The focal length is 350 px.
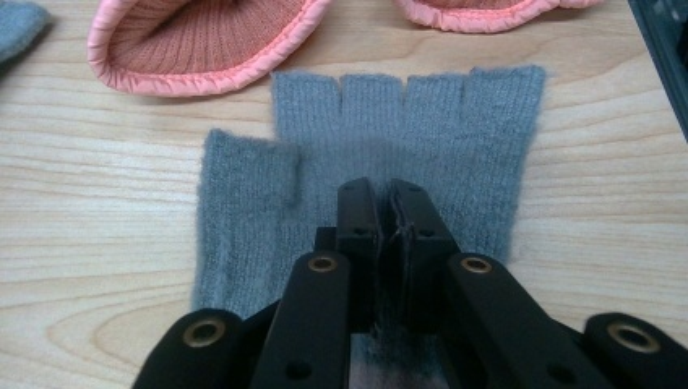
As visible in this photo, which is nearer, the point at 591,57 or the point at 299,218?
the point at 299,218

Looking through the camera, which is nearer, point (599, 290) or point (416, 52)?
point (599, 290)

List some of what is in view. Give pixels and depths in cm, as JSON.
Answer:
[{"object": "grey knit glove", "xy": [406, 128], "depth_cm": 10.4}]

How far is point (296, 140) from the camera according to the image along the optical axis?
105mm

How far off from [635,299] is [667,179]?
47mm

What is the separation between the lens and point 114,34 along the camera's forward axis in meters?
0.117

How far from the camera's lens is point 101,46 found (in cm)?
11.7

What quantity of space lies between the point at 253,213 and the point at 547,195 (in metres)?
0.101

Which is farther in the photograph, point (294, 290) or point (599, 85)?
point (599, 85)

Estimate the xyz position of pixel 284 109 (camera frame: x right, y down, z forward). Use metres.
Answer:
(-0.020, -0.028, 0.119)

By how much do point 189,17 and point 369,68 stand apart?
0.072 m

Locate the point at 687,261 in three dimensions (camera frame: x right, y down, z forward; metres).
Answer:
(0.110, 0.022, 0.113)

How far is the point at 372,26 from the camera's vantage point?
0.527 feet

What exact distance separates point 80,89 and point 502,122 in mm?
172

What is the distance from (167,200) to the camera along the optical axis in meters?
0.129

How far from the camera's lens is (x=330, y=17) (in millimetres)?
164

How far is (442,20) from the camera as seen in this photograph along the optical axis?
0.152 m

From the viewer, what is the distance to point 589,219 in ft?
0.394
